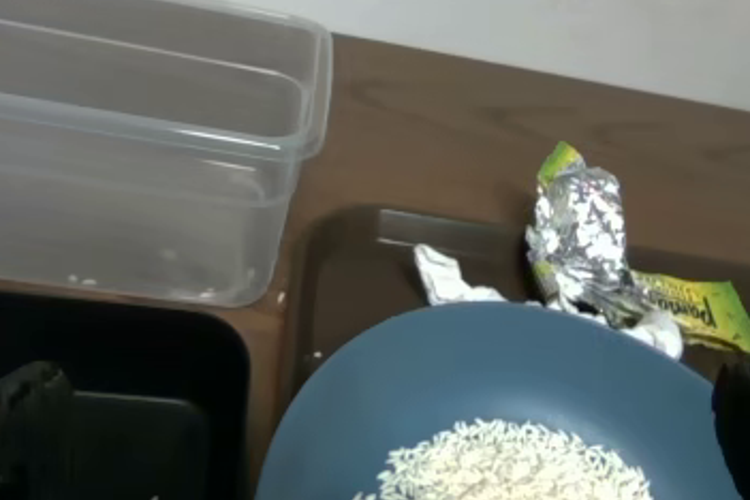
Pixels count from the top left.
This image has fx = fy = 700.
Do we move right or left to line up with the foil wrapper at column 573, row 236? right
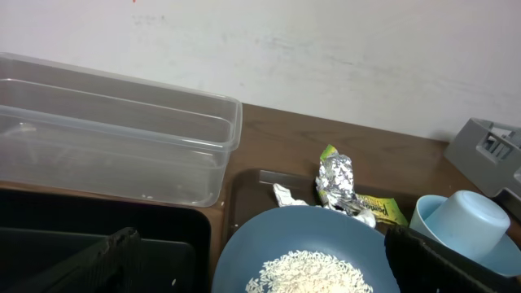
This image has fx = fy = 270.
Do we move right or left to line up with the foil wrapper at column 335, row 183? right
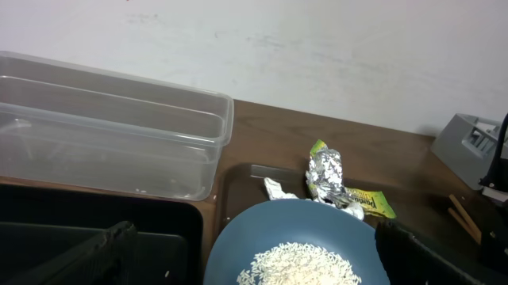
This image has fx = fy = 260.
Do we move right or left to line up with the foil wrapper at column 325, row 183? right
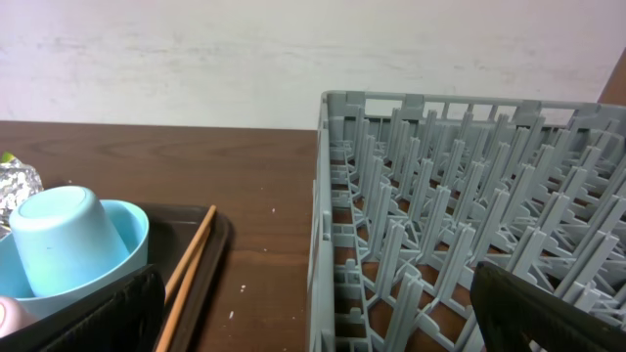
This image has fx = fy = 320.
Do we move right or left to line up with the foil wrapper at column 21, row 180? left
